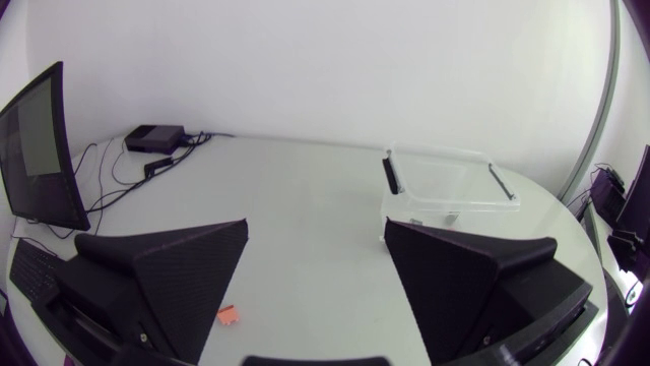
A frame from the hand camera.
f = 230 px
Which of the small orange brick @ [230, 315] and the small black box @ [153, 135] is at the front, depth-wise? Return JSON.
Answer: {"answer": "small orange brick"}
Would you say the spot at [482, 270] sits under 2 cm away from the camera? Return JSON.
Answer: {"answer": false}
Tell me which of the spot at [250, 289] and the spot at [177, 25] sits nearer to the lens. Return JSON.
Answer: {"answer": "spot at [250, 289]"}
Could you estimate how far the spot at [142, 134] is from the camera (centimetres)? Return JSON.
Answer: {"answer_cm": 68.2}
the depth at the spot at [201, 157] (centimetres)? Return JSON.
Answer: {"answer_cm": 68.0}
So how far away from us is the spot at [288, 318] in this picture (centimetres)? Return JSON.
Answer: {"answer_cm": 31.9}
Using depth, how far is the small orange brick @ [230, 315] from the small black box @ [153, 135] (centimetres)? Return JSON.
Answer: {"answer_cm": 68.4}
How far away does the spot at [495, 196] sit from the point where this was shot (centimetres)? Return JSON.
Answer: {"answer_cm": 40.4}
